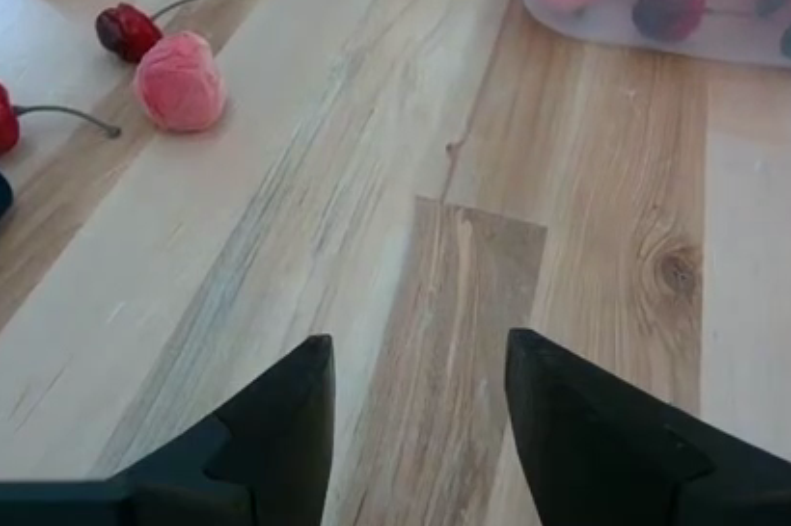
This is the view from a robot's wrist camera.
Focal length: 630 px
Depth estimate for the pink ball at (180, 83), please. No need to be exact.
20 cm
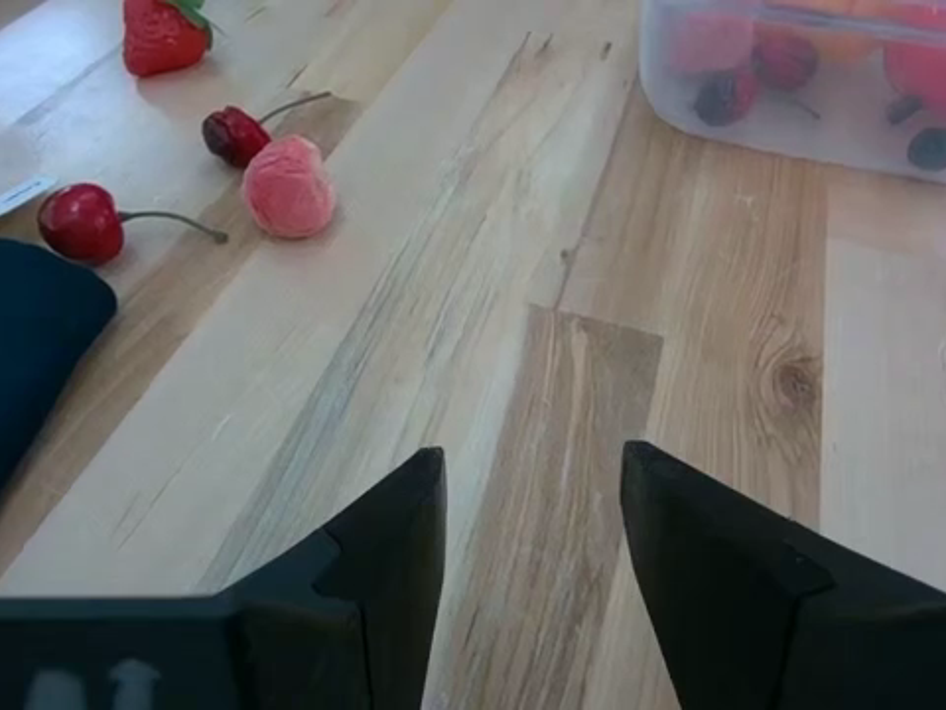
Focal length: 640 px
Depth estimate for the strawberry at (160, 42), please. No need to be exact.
26 cm
